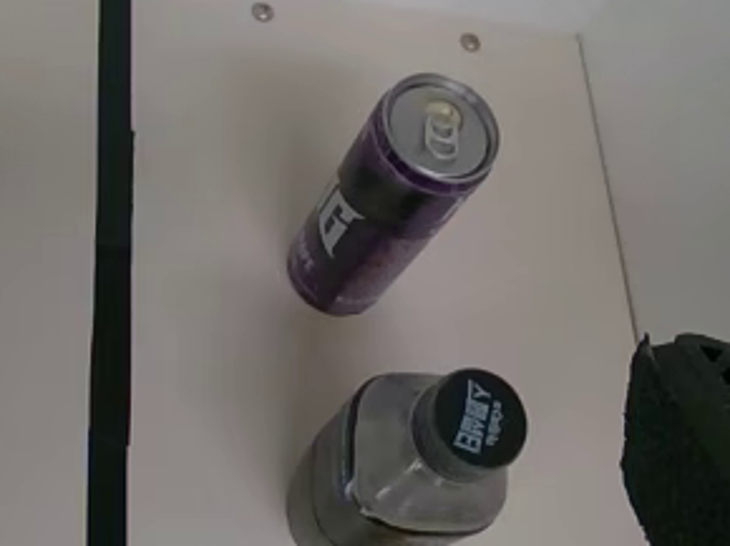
Prompt: Quick sanity check: pixel <688, 381> more than 40 mm out from the camera?
Response: Yes.

Prompt: Quick sanity check: pixel <159, 519> more than 200 mm out from the camera?
Response: Yes.

Prompt: Quick sanity check: the bottle at <393, 479> more than 200 mm out from the camera?
Response: Yes.

Prompt: Quick sanity check: the can at <388, 197> more than 300 mm out from the camera?
Response: Yes.

Prompt: Quick sanity check: pixel <242, 532> more than 300 mm out from the camera?
Response: Yes.

Prompt: Quick sanity check: pixel <489, 159> more than 600 mm out from the camera?
Response: No.

